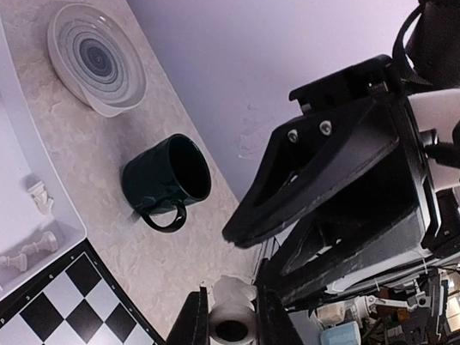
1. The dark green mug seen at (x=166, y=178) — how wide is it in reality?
In reality, the dark green mug seen at (x=166, y=178) is 4.6 inches wide.
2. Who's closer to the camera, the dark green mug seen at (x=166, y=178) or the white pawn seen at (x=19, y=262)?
Depth-wise, of the dark green mug seen at (x=166, y=178) and the white pawn seen at (x=19, y=262), the nearer is the white pawn.
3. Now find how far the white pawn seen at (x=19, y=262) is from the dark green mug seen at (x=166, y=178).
The distance separating the dark green mug seen at (x=166, y=178) and the white pawn seen at (x=19, y=262) is roughly 7.2 inches.
